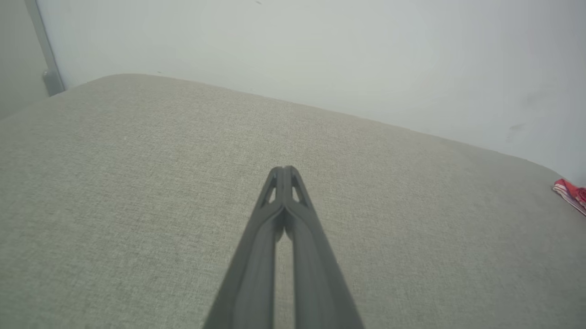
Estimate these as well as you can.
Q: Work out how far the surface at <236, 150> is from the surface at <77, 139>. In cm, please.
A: ~18.9 cm
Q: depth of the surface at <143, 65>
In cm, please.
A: ~65.2 cm
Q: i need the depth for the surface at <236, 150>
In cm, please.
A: ~29.5 cm
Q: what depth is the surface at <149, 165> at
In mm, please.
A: ~245 mm
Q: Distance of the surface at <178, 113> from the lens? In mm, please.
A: ~341 mm
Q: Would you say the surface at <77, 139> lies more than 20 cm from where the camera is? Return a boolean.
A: True
